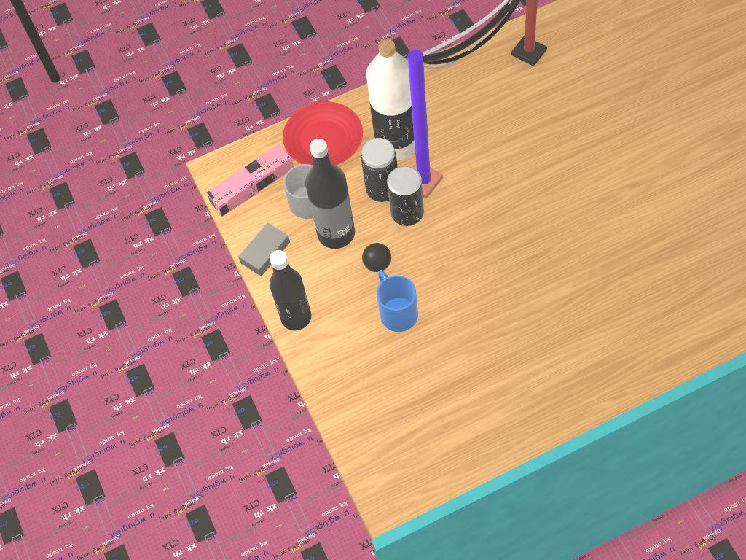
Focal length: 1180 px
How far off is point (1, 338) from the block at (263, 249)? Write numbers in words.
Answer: three feet
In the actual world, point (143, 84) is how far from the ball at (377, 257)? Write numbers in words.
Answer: five feet
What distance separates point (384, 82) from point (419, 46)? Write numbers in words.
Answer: four feet
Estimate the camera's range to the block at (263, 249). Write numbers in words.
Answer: eight feet
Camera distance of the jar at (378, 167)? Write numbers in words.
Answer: seven feet
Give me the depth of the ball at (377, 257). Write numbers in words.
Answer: seven feet
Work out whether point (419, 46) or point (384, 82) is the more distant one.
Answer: point (419, 46)
